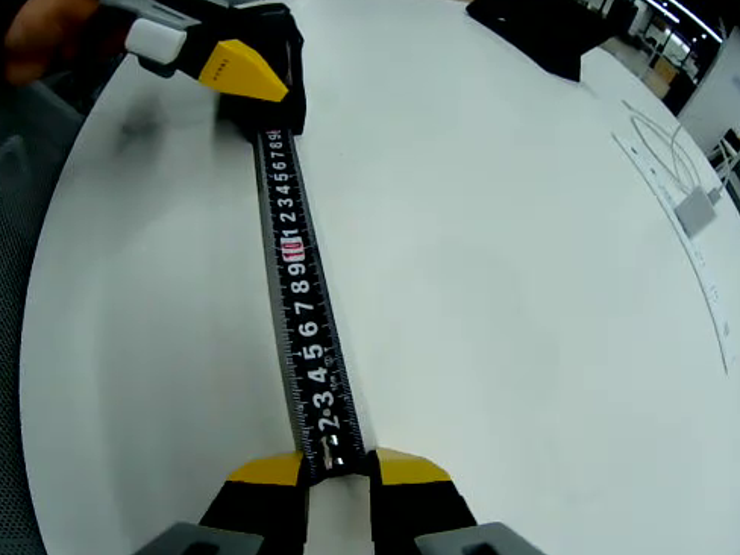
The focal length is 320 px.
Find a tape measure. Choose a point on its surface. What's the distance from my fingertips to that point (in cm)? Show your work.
Where the fingertips would meet: at (339, 447), depth ~ 12.5 cm
Tape measure: at (325, 425), depth ~ 11.6 cm
Ahead = object depth - fingertip depth = 11.6 - 12.5 = -0.9 cm
Right of the fingertips ~ -0.6 cm
Down from the fingertips ~ -1.4 cm
Distance = sqrt(ahead**2 + right**2 + down**2) = sqrt((-0.9)**2 + (-0.6)**2 + (-1.4)**2) = 1.8 cm
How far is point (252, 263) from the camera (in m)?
0.16
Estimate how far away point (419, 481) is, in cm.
8.2
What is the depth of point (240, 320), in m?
0.15
